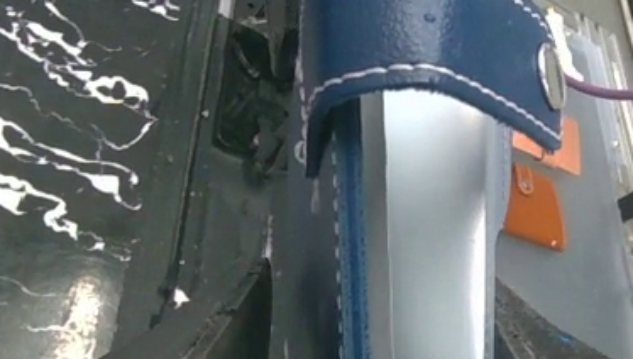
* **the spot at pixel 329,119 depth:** 98mm
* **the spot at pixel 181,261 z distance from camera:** 503mm
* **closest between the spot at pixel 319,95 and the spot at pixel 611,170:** The spot at pixel 319,95
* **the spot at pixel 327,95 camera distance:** 91mm
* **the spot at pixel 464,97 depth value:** 88mm
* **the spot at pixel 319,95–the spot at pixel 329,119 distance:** 7mm
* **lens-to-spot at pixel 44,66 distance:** 515mm
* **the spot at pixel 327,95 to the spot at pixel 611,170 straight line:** 842mm
